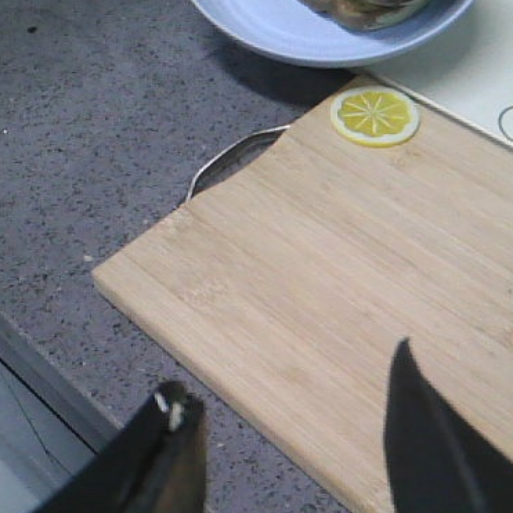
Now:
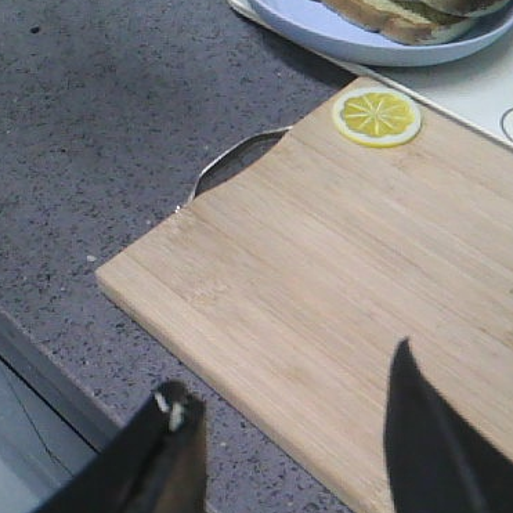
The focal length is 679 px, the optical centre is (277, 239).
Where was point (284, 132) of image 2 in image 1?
[281, 131]
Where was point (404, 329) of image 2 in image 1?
[402, 329]
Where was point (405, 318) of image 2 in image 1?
[403, 318]
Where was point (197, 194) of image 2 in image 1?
[194, 193]
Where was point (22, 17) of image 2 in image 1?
[19, 16]
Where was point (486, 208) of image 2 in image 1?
[484, 207]
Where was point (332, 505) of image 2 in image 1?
[330, 506]
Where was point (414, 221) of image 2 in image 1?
[412, 221]
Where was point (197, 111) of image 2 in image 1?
[194, 110]
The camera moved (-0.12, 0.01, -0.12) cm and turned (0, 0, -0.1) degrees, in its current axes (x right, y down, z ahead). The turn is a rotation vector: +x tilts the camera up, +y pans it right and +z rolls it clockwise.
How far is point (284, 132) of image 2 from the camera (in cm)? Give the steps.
In image 1: (281, 131)
Lens distortion: small
Without the rotation = (281, 131) rotated by (0, 0, 0.1) degrees = (281, 131)
Shift in x = 281 - 284 = -3 px, too small to triangulate
Depth by eye: about 45.3 cm
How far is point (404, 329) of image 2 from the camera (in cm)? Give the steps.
In image 1: (402, 329)
Lens distortion: small
Without the rotation = (402, 329) rotated by (0, 0, 0.1) degrees = (402, 329)
Shift in x = 402 - 404 = -2 px, too small to triangulate
Depth by eye: about 34.4 cm
